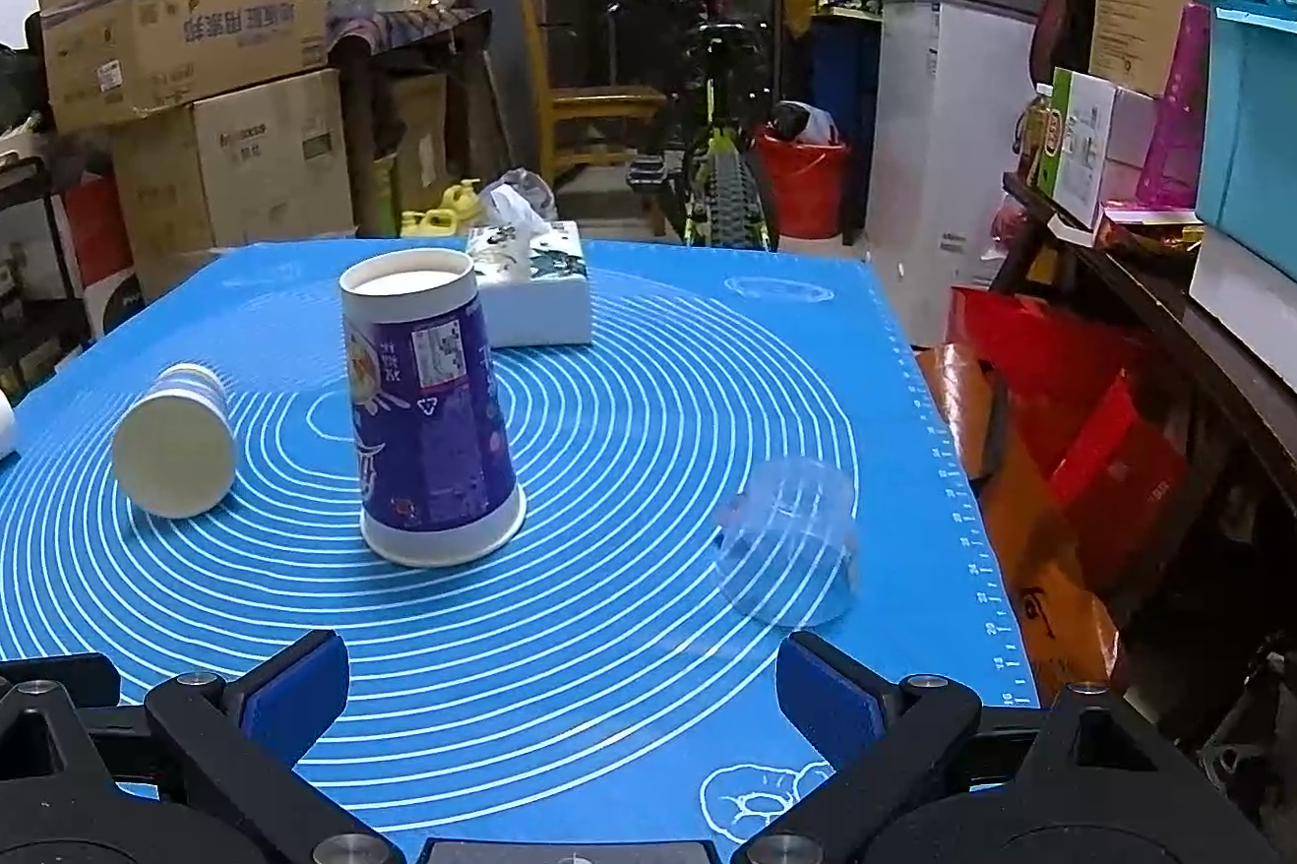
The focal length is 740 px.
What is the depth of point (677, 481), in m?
0.367
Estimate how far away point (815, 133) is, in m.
1.960
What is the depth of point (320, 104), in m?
1.190
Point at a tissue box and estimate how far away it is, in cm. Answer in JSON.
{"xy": [545, 305], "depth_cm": 48.0}
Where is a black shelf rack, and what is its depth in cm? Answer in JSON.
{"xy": [21, 181], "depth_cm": 88.5}
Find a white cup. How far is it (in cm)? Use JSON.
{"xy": [173, 452], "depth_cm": 32.8}
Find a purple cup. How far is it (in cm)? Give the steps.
Location: (441, 496)
Edges: (419, 249), (447, 565)
Apparent span = √((447 - 419)² + (565 - 249)²) = 317 px
Actual span ≈ 13.7 cm
Distance from the camera = focal length · actual span / apparent span = 740 · 13.7 / 317 = 32.0 cm
